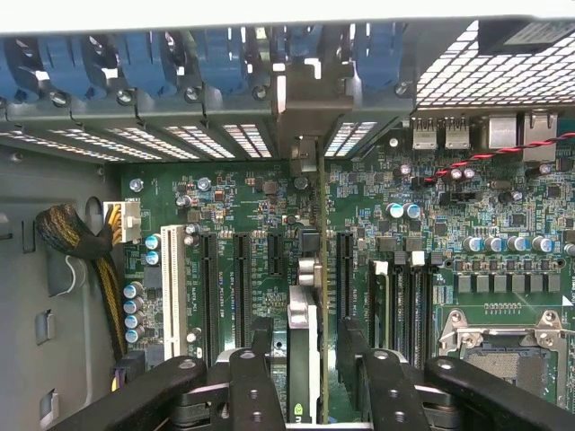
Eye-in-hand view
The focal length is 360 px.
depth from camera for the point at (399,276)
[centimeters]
21.0

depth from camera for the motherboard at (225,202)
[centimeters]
21.5

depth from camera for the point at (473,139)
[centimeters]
19.8

